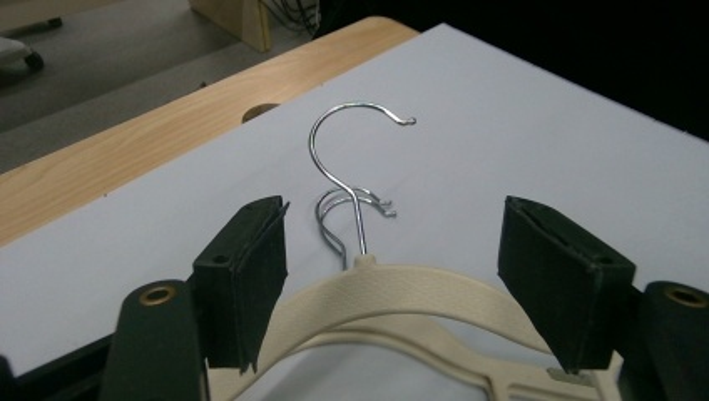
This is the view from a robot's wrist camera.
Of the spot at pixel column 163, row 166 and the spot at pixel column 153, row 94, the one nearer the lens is the spot at pixel column 163, row 166.
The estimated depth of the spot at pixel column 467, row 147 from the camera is 29.8cm.
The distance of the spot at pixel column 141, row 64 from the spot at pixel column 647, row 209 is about 166.3cm.
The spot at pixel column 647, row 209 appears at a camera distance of 26.5cm.
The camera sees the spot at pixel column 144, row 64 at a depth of 142.7cm.
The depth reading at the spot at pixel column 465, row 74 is 37.0cm.
